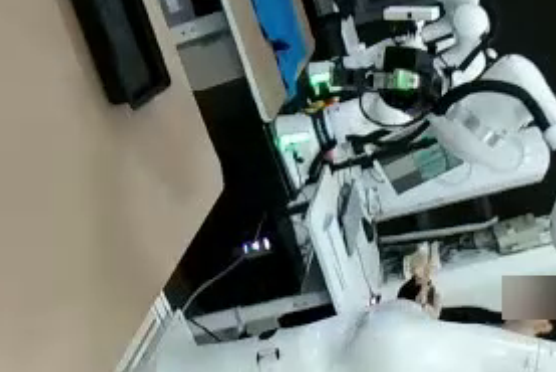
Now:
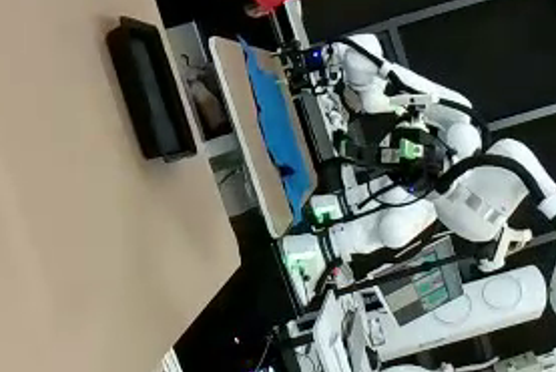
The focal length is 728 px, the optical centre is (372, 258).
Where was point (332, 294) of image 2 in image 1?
[327, 170]
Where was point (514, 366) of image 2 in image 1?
[513, 229]
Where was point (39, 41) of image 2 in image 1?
out of view
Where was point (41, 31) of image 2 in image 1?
out of view
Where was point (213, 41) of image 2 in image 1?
out of view
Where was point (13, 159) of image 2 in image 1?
out of view
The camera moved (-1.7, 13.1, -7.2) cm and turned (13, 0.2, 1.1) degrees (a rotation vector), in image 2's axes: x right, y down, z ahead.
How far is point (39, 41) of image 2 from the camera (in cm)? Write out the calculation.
Match in image 1: out of view, so can't triangulate
Estimated depth ≈ 63.8 cm
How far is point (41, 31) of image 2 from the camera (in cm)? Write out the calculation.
Match in image 1: out of view, so can't triangulate
Estimated depth ≈ 64.4 cm
